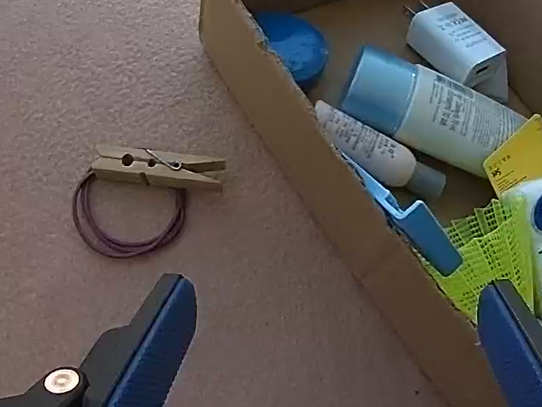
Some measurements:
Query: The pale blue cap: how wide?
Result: around 31 mm
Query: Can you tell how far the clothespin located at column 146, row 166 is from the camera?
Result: around 201 mm
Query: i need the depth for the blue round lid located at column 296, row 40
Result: around 244 mm
